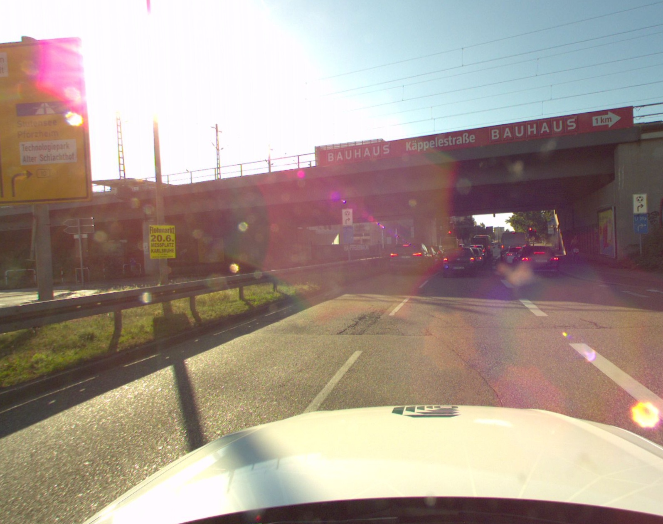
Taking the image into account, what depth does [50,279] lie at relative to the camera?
34.1 m

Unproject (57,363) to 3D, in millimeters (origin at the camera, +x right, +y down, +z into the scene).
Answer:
(-3200, 1212, 5788)

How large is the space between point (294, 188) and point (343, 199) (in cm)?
384

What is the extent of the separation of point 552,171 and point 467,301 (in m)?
14.8

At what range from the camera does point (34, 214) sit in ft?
155

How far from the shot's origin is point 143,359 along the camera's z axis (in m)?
6.27

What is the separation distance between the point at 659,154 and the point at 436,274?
12.2m

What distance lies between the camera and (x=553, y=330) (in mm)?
6459

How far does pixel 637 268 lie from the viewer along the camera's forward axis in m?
15.2

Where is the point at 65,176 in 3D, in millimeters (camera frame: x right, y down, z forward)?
(-4841, -1612, 8854)

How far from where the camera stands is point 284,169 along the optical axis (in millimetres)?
29360

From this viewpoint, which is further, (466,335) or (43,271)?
(43,271)

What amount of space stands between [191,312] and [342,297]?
4494 mm

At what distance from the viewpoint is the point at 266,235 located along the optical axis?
52.3 metres

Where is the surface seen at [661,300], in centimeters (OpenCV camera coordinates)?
(822, 97, 859)

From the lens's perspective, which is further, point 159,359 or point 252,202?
point 252,202

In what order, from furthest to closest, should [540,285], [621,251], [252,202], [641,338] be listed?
[252,202], [621,251], [540,285], [641,338]

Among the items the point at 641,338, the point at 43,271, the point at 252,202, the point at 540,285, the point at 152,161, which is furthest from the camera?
the point at 43,271

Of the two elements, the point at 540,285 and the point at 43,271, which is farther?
the point at 43,271

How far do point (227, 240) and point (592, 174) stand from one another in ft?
119

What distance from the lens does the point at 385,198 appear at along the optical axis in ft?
96.2

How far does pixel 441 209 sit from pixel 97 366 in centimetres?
3711

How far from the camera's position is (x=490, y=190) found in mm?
25673
